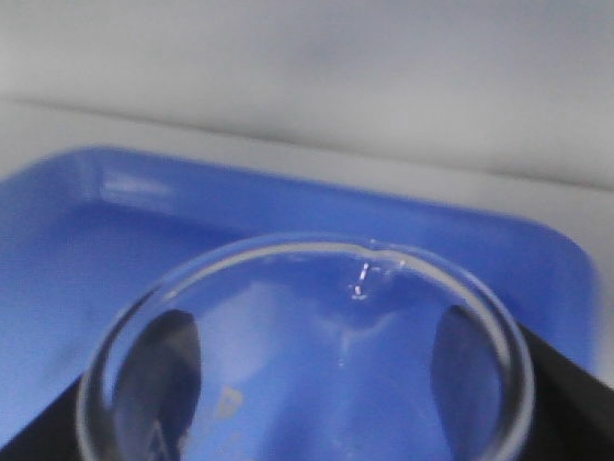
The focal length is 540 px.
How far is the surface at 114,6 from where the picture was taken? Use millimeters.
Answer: 437 mm
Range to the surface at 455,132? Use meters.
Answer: 0.362 m
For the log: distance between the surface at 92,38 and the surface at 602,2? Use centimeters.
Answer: 39.0 cm
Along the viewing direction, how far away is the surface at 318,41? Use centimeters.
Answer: 37.4 cm
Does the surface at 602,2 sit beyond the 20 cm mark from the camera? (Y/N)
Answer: Y
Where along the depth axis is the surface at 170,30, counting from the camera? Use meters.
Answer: 0.425 m
